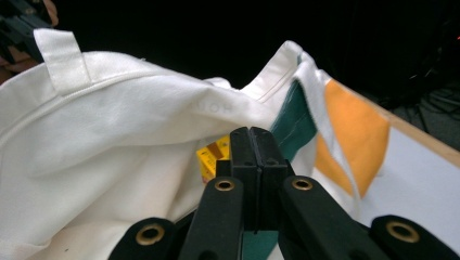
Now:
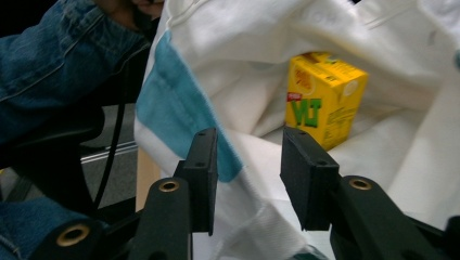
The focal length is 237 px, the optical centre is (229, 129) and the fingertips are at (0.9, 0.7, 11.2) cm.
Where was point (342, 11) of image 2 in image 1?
[235, 100]
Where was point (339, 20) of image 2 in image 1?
[235, 107]
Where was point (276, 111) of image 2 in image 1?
[192, 186]
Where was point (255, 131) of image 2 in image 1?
[173, 212]
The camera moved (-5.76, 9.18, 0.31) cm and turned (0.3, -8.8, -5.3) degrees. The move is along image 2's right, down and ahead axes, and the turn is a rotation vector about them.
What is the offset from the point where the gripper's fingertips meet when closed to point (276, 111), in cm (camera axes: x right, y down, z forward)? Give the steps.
In image 1: (192, 186)
Lens distortion: small
With the camera's turn undone = (192, 186) rotated by (-0.3, 8.8, 5.3) degrees = (224, 185)
Parallax in y = 185 - 111 = 74 px
Pixels from centre = 185 - 129 = 56 px
Depth = (focal length * move down - pixels from centre * move ahead) / parallax = (237 * 9.18 - 56 * 0.31) / 74 = (2175.66 - 17.36) / 74 = 2158.3 / 74 = 29.2 cm
Right of the camera = (x - centre x) * depth / focal length = (276 - 229) * 29.2 / 237 = 5.8 cm
Down from the camera = (y - centre y) * depth / focal length = (111 - 129) * 29.2 / 237 = -2.2 cm
From the fingertips = (right, down, depth) - fingertips = (5.8, -2.2, 29.2) - (0.9, 0.7, 11.2) = (4.9, -2.9, 18.0) cm
Would closing now pinch that exact spot? no
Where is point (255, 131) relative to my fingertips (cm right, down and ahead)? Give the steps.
In image 1: (173, 212)
Lens distortion: small
With the camera's turn undone = (173, 212) rotated by (-0.3, 8.8, 5.3) degrees = (203, 207)
Parallax in y = 207 - 131 = 76 px
Pixels from centre = 207 - 129 = 78 px
Depth = (focal length * move down - pixels from centre * move ahead) / parallax = (237 * 9.18 - 78 * 0.31) / 76 = (2175.66 - 24.18) / 76 = 2151.48 / 76 = 28.3 cm
Right of the camera = (x - centre x) * depth / focal length = (255 - 229) * 28.3 / 237 = 3.1 cm
Down from the camera = (y - centre y) * depth / focal length = (131 - 129) * 28.3 / 237 = 0.2 cm
From the fingertips = (right, down, depth) - fingertips = (3.1, 0.2, 28.3) - (0.9, 0.7, 11.2) = (2.2, -0.5, 17.1) cm
Would closing now pinch that exact spot? no
